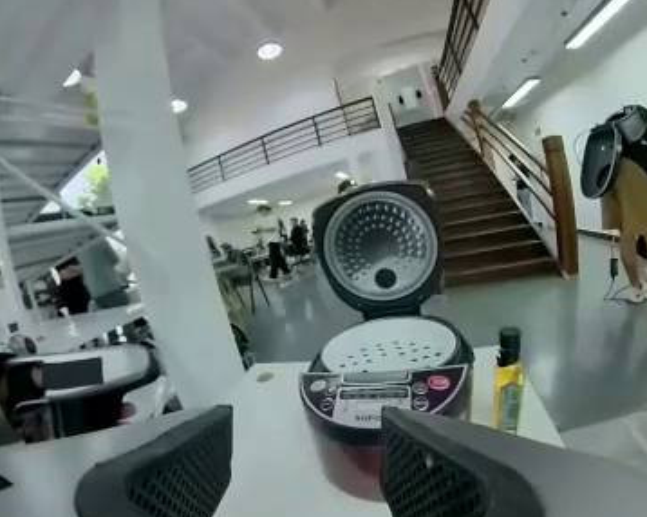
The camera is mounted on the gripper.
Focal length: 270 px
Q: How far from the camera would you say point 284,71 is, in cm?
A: 554.9cm
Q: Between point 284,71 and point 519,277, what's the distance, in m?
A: 6.083m
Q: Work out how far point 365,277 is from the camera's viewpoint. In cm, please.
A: 59.4cm
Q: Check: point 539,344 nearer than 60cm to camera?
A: no
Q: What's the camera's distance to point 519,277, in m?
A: 2.438m
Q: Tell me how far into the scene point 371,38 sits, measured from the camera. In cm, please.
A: 512.0cm
